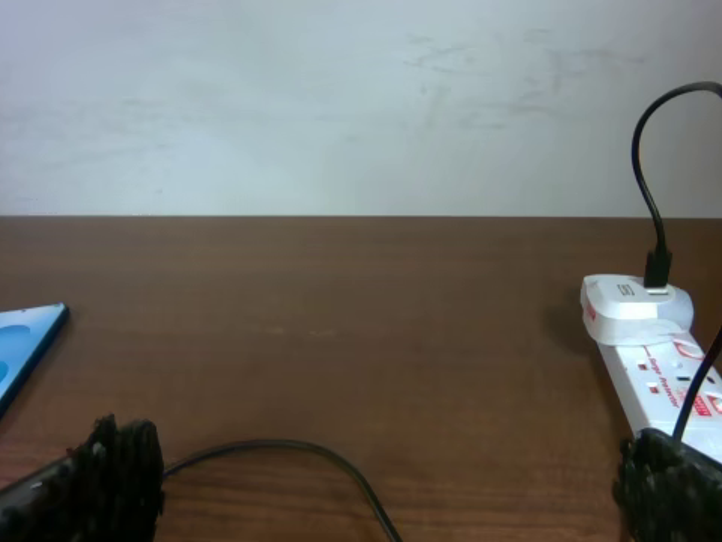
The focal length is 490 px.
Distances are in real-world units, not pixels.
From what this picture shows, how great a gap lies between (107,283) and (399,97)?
1.230ft

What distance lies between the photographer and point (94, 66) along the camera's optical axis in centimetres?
59.6

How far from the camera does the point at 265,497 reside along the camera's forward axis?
0.934ft

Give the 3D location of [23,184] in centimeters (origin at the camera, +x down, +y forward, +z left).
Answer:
(-11.6, 68.8, 45.1)

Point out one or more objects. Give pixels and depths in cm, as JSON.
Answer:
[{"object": "socket", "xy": [682, 383], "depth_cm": 29.9}, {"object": "white adapter", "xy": [637, 306], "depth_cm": 32.5}, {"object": "pale wall", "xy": [372, 91], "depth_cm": 56.3}]

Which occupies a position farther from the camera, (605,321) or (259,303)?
(259,303)

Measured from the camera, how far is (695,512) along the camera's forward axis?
0.071m

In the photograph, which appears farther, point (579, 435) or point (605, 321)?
point (605, 321)

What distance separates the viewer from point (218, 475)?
0.301 metres

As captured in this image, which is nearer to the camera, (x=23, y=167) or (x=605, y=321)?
(x=605, y=321)

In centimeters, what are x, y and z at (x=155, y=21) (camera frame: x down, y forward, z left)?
(-27.9, 56.1, 22.8)

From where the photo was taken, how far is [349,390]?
356 mm

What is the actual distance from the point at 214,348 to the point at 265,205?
28.2 cm

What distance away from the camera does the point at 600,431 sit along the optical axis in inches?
11.94

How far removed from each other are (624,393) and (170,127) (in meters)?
0.573

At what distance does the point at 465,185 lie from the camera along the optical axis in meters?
0.601

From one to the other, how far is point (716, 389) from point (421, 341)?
0.207m

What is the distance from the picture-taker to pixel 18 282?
0.540 meters
